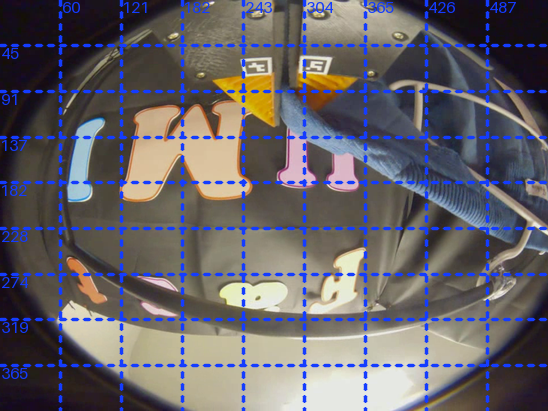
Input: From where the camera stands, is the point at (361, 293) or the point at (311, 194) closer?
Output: The closer one is the point at (311, 194).
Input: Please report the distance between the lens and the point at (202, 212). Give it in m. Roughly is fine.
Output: 0.42 m.
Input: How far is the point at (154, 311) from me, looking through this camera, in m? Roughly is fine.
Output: It's roughly 0.51 m from the lens.
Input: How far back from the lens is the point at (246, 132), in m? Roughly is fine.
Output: 0.41 m.
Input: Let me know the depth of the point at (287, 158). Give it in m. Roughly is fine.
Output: About 0.45 m.
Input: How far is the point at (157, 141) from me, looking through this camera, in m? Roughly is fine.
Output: The depth is 0.35 m.
